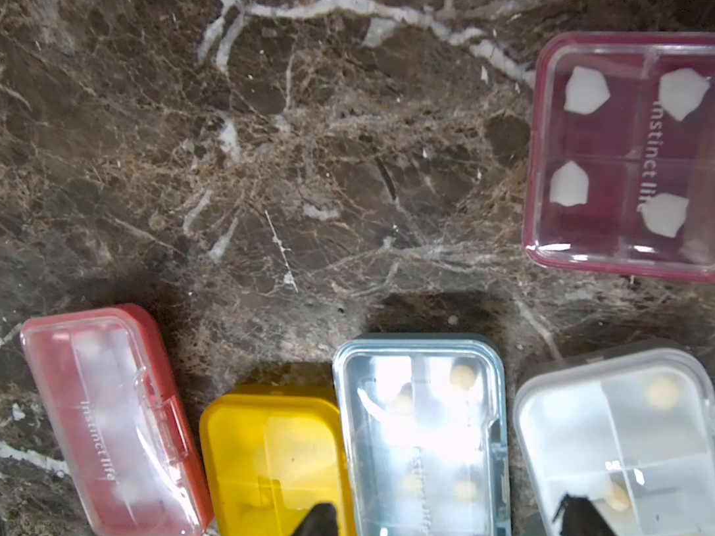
Distance between the shut maroon square pillbox near (651, 153) and pixel (521, 215) please
A rough figure will do. Say it as you would aloud.
five centimetres
Of the two, pixel (567, 250) and pixel (62, 471), which one is farther back?
pixel (62, 471)
quick q: the shut maroon square pillbox near (651, 153) under 20 centimetres from the cam? Return a boolean.
true
